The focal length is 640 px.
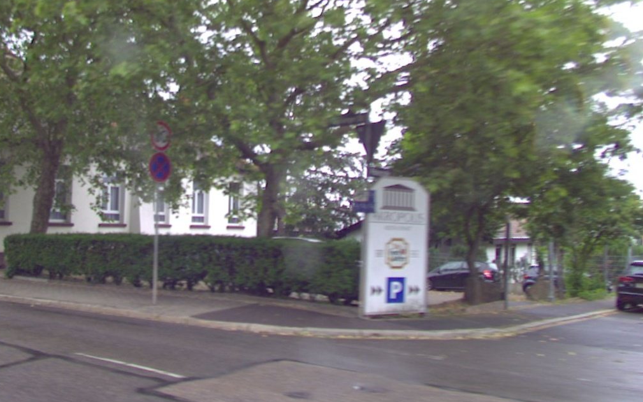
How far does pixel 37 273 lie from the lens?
17654mm

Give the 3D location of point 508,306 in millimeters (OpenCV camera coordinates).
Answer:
(4440, 2525, 16547)

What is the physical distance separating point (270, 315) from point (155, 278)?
4.18 metres

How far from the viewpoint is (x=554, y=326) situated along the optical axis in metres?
14.5

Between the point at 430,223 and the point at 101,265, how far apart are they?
8.47m

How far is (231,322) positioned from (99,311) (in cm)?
315

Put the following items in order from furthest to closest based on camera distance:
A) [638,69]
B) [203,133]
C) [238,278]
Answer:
[238,278] → [203,133] → [638,69]

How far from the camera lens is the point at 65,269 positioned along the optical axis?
53.6ft

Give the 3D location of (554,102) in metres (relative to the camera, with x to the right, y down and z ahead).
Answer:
(3.61, -1.51, 11.01)

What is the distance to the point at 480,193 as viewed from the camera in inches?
547

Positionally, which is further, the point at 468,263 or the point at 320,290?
the point at 468,263

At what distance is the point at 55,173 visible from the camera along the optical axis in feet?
61.5

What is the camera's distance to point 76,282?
18.0 meters

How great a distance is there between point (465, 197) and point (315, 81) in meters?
4.92

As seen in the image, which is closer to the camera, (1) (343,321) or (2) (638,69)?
(2) (638,69)

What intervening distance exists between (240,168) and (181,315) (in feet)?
14.4

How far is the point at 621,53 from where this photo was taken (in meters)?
9.92

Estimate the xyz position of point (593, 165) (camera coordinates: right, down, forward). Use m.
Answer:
(5.27, -0.66, 13.83)

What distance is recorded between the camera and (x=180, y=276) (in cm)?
1400

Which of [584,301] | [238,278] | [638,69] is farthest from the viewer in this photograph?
[584,301]

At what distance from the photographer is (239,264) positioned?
44.0ft

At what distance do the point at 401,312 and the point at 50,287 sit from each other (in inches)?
389

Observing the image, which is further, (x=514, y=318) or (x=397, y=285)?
(x=514, y=318)
